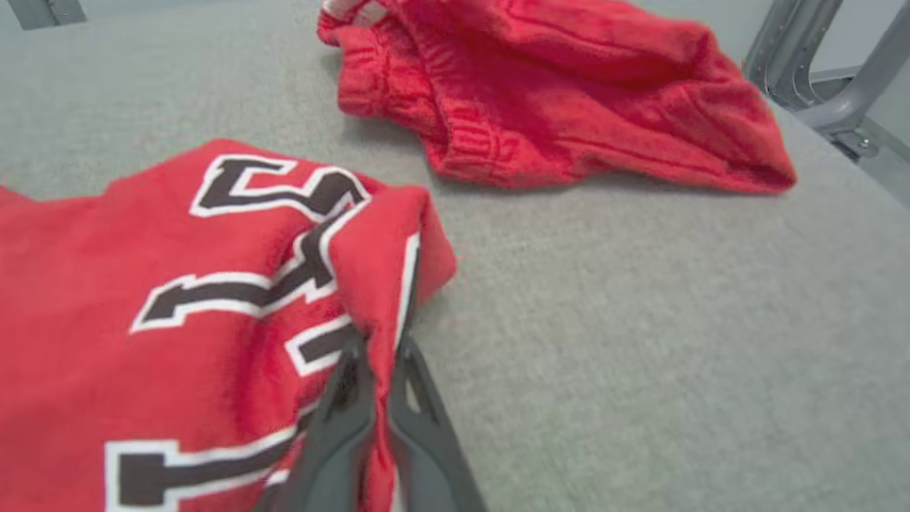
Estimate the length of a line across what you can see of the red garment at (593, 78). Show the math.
True size: about 14.0 cm
Edge pixels: (341, 74), (747, 81)
Apparent size = sqrt((747 - 341)^2 + (81 - 74)^2) = 406 px
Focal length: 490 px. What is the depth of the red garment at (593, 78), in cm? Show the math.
Distance from the camera = focal length * true size / apparent size = 490 * 14.0 / 406 = 16.9 cm
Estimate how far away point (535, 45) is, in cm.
15.5
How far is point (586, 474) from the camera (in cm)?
12.2
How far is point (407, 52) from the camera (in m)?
0.18
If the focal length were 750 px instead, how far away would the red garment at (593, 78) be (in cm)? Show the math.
Distance from the camera = focal length * true size / apparent size = 750 * 14.0 / 406 = 25.9 cm
